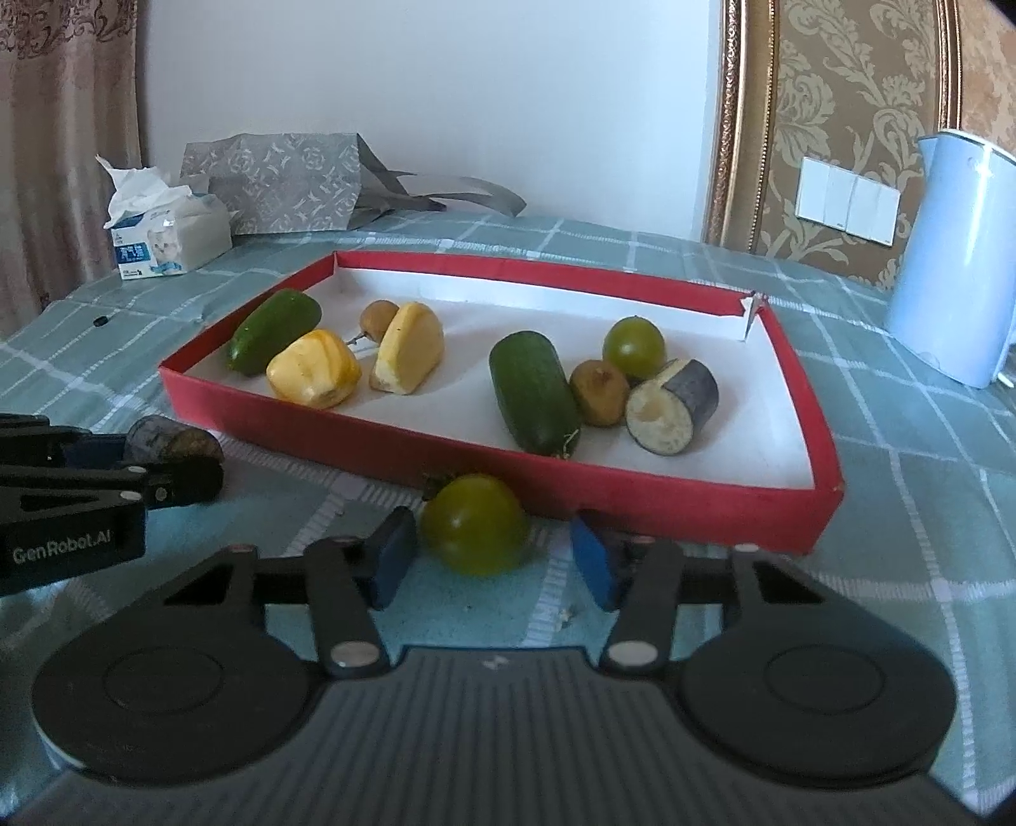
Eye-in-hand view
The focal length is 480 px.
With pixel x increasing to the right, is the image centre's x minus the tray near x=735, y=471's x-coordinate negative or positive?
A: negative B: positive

A: negative

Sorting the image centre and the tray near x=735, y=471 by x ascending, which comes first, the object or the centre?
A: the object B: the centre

B: the centre

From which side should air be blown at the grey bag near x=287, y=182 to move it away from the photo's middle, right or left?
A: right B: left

A: right

